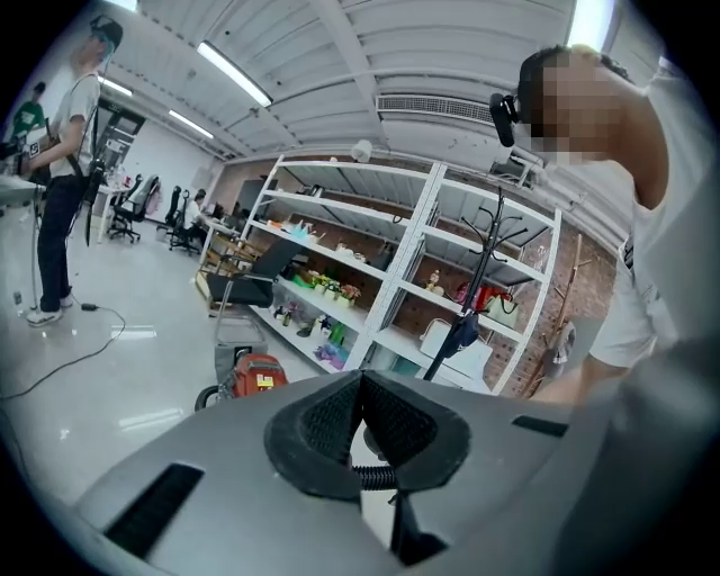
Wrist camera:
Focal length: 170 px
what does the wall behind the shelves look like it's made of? it looks like it's made of brick.
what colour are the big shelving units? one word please white
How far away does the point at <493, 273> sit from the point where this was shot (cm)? Around 132 cm
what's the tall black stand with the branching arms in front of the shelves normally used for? it's normally used for hanging up coats, hats and bags.
